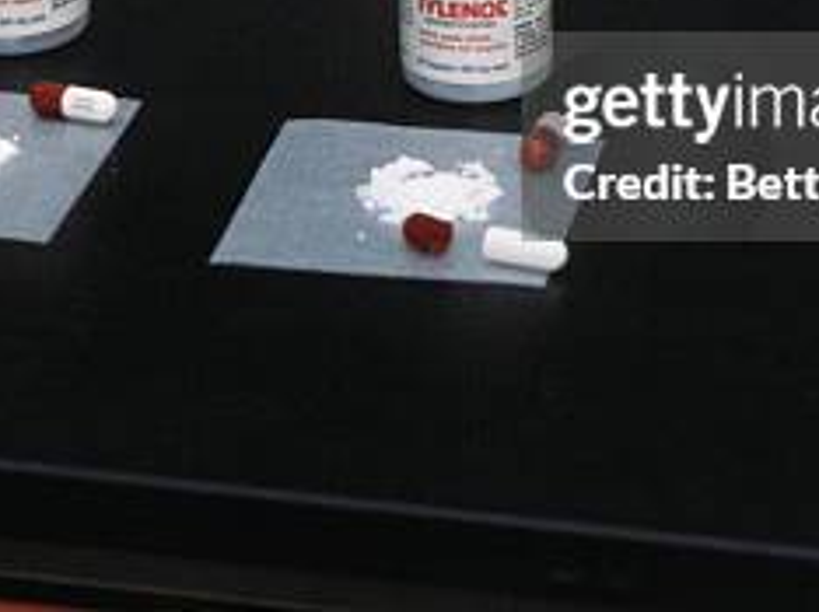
In the real world, the longest dimension of the white powder pile at (428, 190) is about 0.1 feet.
The camera is separated from the white powder pile at (428, 190) by 4.1 feet.
